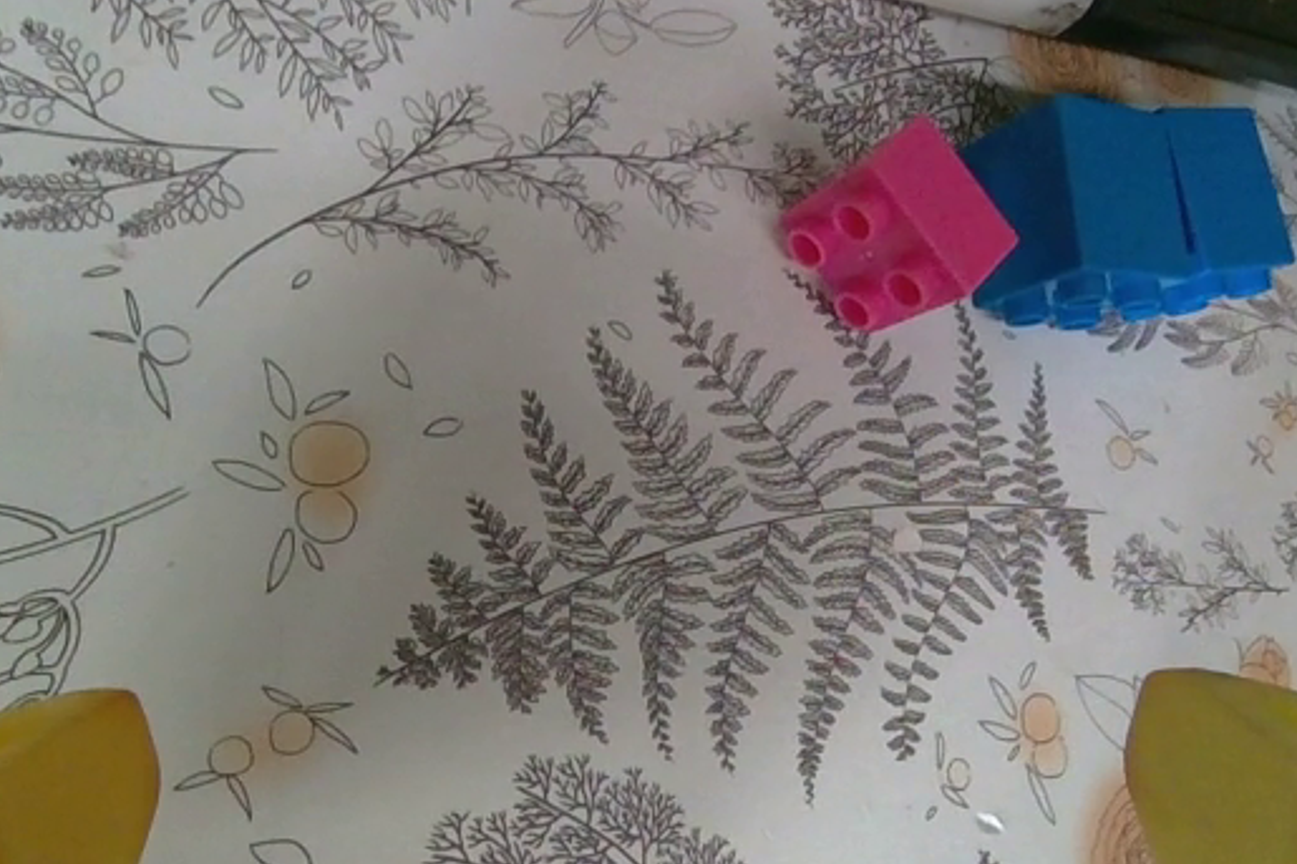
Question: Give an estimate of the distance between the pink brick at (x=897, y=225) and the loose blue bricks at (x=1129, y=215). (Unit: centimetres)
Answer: 5.9 centimetres

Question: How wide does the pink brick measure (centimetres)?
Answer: 3.6 centimetres

